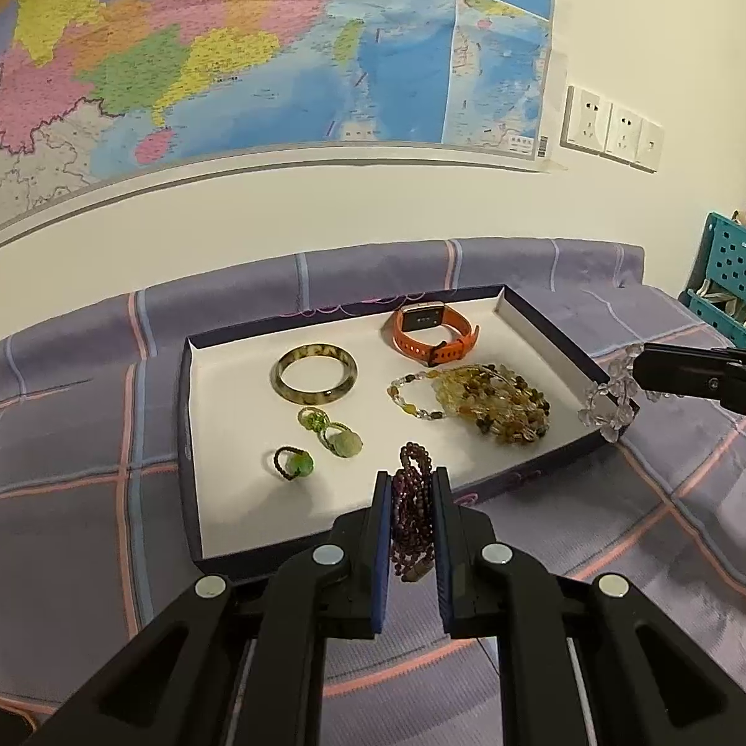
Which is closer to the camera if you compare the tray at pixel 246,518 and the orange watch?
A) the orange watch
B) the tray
B) the tray
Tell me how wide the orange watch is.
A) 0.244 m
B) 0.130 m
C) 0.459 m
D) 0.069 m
D) 0.069 m
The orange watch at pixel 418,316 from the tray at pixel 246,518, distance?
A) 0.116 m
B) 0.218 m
B) 0.218 m
